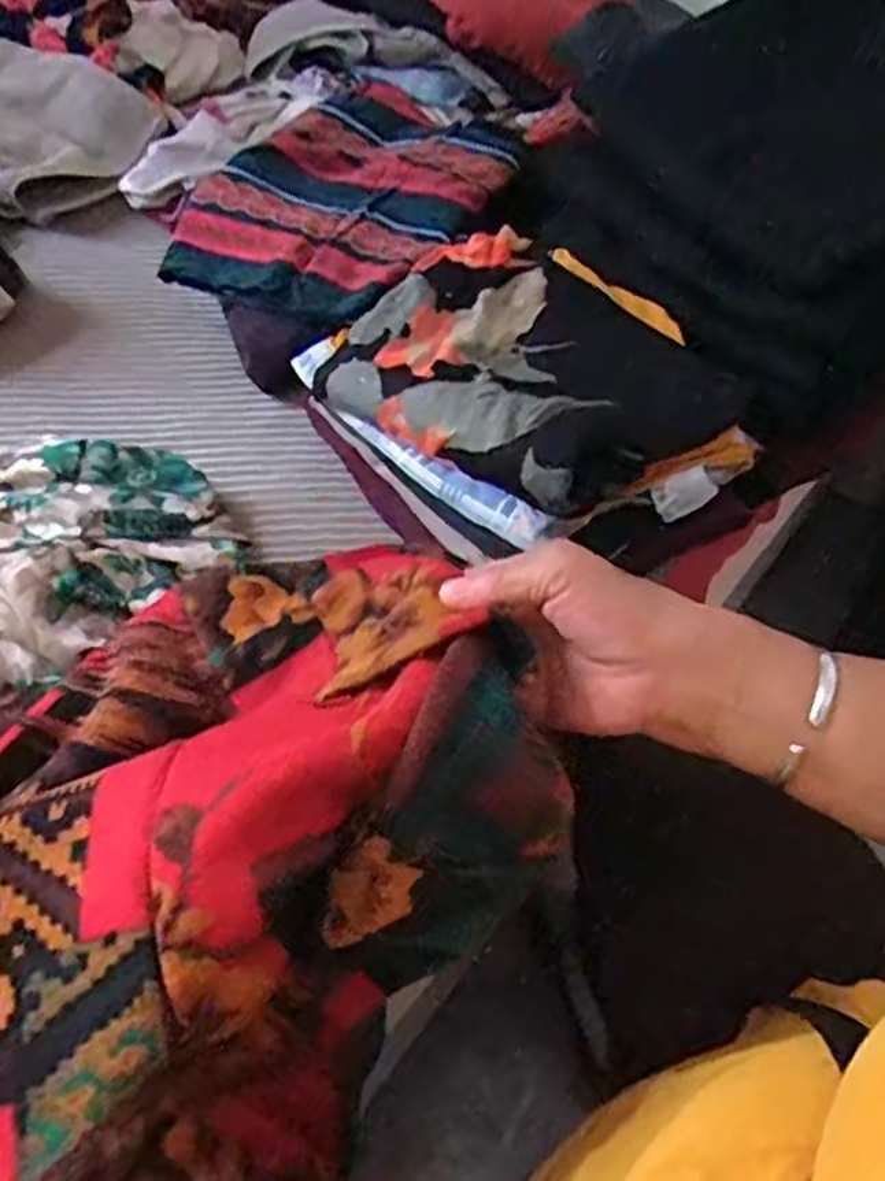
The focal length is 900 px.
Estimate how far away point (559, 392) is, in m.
0.550
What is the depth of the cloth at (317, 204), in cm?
73.1
